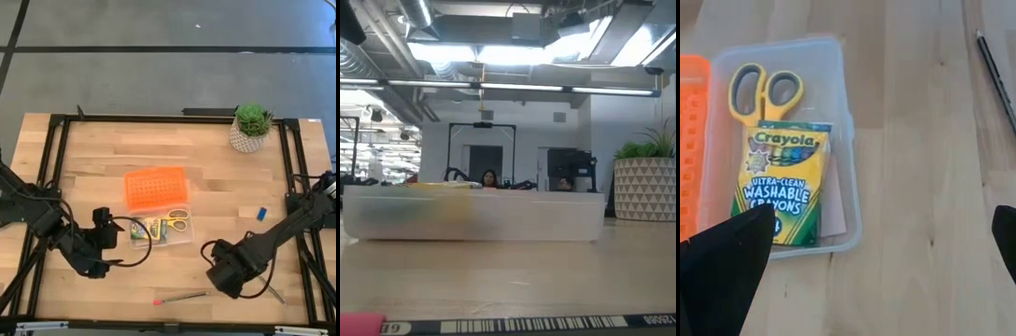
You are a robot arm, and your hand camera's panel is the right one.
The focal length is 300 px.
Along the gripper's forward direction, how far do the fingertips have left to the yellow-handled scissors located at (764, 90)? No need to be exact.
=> 229 mm
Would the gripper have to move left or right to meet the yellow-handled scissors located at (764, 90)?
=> left
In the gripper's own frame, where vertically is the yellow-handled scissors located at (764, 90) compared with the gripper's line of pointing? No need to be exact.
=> up: 26 mm
